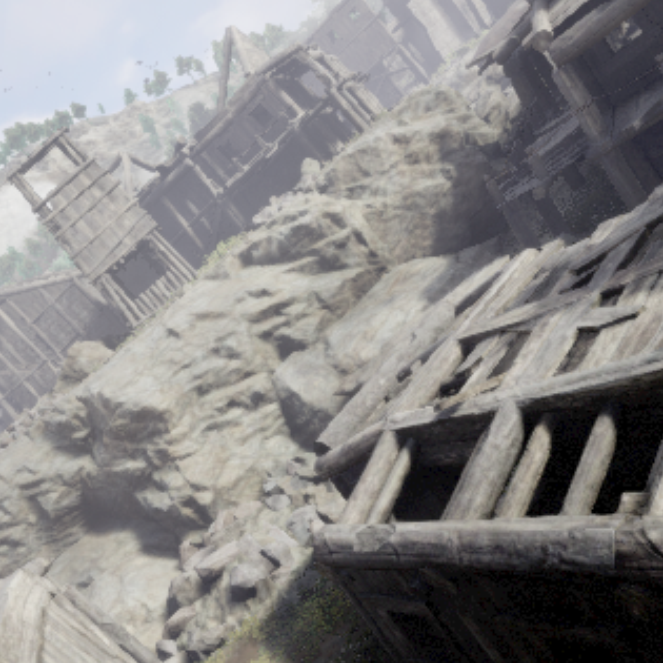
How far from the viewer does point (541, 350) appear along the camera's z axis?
911cm

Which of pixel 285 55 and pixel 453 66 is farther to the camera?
pixel 453 66

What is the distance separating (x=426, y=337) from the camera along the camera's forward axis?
549 inches

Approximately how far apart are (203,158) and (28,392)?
71.5ft

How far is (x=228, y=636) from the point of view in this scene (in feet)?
47.5

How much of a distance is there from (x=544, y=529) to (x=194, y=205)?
108 ft

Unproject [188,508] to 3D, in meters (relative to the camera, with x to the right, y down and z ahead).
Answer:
(-4.10, 5.07, 18.49)

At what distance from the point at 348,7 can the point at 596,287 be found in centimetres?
6049

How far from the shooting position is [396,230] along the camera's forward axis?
25232 mm

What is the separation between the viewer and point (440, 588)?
7.43 metres

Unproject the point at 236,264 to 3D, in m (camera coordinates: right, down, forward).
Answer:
(-3.50, -2.36, 24.44)

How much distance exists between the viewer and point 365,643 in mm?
11845

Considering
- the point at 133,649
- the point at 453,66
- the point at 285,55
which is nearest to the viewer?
the point at 133,649

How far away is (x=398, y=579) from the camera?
8.02m

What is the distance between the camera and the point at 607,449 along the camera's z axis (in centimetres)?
720

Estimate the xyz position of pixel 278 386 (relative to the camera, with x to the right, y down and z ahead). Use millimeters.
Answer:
(-1665, 1695, 20473)

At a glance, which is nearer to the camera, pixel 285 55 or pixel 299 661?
pixel 299 661

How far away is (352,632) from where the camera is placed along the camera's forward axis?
12.3 metres

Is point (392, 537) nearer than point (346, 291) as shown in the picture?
Yes

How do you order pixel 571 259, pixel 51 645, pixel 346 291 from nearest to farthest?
pixel 51 645 < pixel 571 259 < pixel 346 291

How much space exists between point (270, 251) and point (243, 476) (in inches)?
336

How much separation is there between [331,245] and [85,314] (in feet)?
95.2

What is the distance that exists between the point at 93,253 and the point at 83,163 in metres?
3.76
